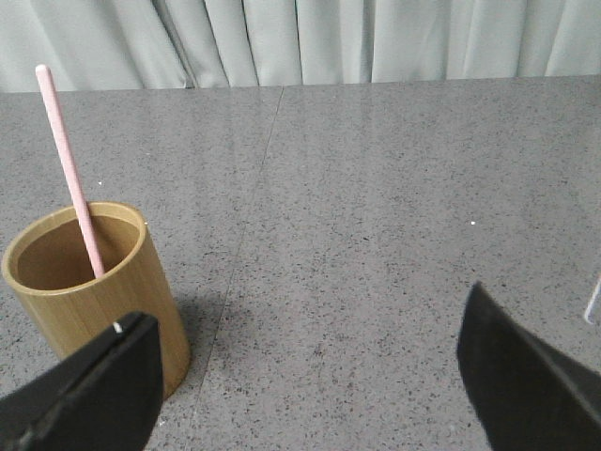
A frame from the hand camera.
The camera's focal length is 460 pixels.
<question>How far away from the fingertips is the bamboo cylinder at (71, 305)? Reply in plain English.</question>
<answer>The distance separating the bamboo cylinder at (71, 305) from the fingertips is 18.6 centimeters.</answer>
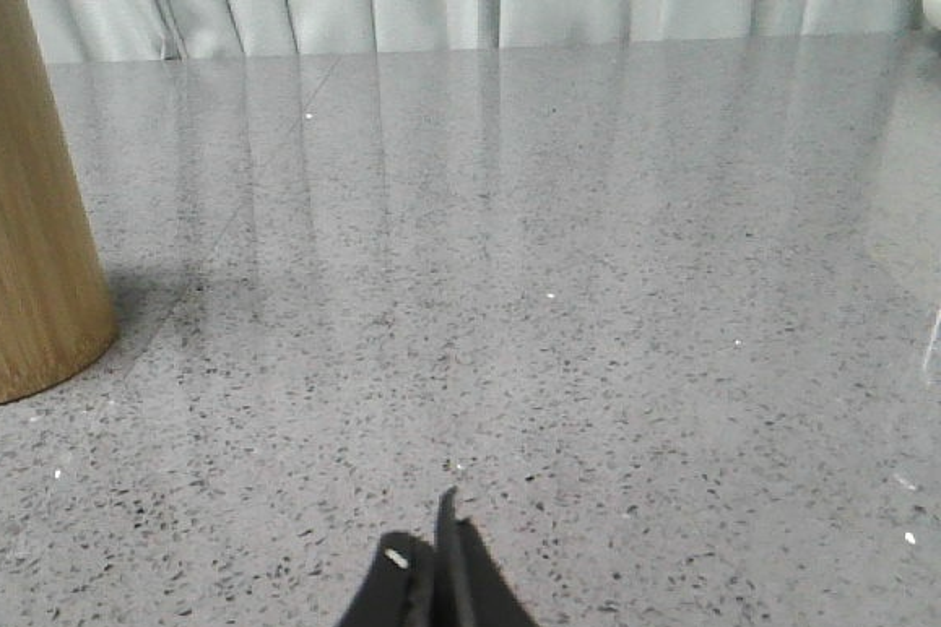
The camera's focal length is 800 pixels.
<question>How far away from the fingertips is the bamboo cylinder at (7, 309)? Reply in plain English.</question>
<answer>The distance separating the bamboo cylinder at (7, 309) from the fingertips is 19.4 centimeters.</answer>
